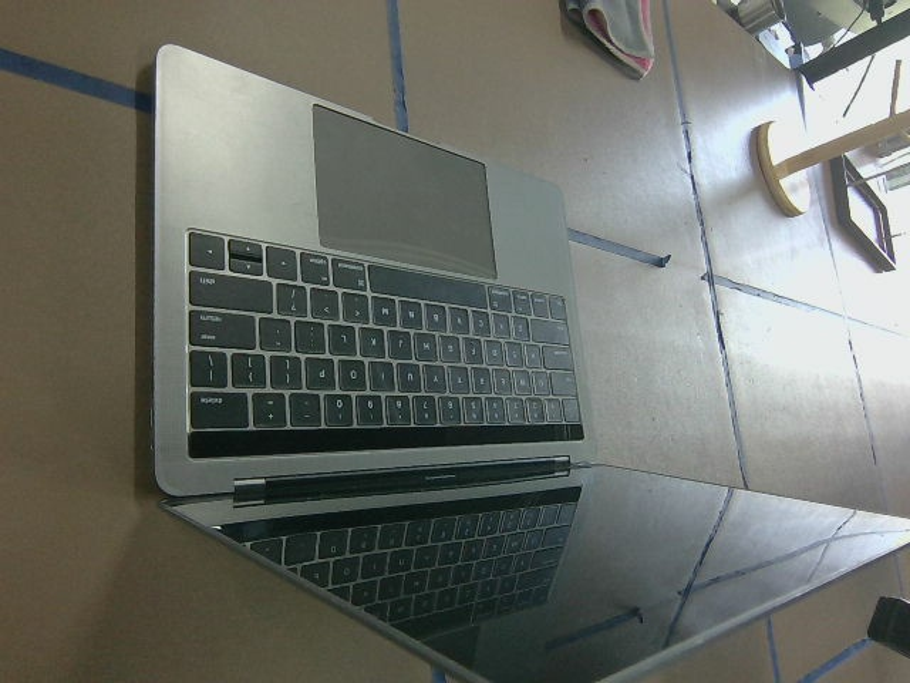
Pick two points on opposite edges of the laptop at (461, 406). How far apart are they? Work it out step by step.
Actual span: about 28.0 cm
Opposite edges: (155, 230), (792, 597)
Span in pixels = sqrt((792 - 155)^2 + (597 - 230)^2) = 735 px
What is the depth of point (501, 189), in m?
0.465
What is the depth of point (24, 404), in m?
0.252
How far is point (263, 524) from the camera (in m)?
0.247
